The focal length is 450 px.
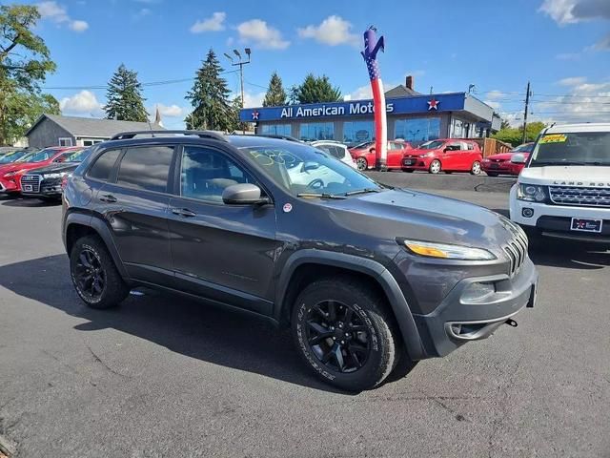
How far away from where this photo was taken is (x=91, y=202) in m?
4.56

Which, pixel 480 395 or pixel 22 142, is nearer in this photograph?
pixel 480 395

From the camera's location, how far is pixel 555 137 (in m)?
7.26

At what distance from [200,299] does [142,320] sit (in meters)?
1.03

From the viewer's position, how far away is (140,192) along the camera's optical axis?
13.6 ft

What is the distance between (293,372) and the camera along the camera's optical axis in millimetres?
3367

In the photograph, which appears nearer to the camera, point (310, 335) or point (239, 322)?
point (310, 335)

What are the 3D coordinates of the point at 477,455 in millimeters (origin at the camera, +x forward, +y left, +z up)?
(2445, -943, -1234)

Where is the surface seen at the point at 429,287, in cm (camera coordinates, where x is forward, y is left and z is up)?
(272, -75, -36)

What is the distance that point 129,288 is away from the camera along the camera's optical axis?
4566 millimetres

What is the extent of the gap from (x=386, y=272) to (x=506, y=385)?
4.17 feet

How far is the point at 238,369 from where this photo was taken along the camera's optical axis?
342 centimetres

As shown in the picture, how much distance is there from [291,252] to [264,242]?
0.81 feet

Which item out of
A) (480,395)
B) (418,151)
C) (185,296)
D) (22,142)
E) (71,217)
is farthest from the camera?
(22,142)

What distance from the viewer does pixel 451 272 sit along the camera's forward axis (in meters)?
2.70

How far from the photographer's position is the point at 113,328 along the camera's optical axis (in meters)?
4.21

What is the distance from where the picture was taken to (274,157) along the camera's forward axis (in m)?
3.74

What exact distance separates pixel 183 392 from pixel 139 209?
1.77m

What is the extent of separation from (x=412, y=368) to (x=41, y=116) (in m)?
56.3

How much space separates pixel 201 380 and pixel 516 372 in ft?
7.57

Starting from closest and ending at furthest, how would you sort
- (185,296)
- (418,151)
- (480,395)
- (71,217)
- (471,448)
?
(471,448) < (480,395) < (185,296) < (71,217) < (418,151)

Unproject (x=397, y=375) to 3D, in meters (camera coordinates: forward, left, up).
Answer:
(3.29, -0.68, -1.07)

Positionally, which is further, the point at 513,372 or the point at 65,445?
the point at 513,372
